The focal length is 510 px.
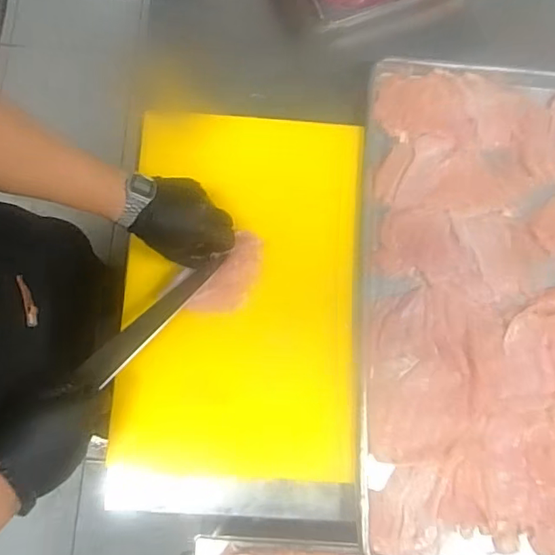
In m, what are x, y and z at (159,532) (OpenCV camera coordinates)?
(-0.297, 0.621, 1.271)

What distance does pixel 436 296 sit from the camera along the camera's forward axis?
687mm

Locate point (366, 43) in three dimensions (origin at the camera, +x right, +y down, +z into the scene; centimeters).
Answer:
(13.2, -36.1, 77.6)

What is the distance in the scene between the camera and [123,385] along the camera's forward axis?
0.61m

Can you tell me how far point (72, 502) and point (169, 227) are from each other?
1024 millimetres

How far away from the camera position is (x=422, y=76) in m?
0.73

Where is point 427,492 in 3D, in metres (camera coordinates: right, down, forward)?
(0.169, 0.249, 0.639)

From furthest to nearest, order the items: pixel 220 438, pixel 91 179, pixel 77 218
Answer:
pixel 77 218 > pixel 220 438 > pixel 91 179

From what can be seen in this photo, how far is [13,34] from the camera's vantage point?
60.12 inches

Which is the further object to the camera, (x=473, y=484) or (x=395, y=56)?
(x=395, y=56)

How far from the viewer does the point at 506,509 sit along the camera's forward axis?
64.4 centimetres

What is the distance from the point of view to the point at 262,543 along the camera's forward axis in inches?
31.82

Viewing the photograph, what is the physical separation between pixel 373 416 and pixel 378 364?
63mm

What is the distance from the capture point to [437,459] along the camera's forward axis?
64.1cm

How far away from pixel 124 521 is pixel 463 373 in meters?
0.98

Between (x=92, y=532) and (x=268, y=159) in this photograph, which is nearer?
(x=268, y=159)

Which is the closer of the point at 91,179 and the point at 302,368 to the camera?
the point at 91,179

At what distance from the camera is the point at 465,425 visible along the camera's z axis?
0.66 metres

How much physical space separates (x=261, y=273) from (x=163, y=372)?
172mm

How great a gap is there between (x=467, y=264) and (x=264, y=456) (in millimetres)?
359

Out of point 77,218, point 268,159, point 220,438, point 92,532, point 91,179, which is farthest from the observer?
point 92,532

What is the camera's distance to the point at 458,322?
2.238 ft

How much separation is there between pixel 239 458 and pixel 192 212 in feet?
0.96
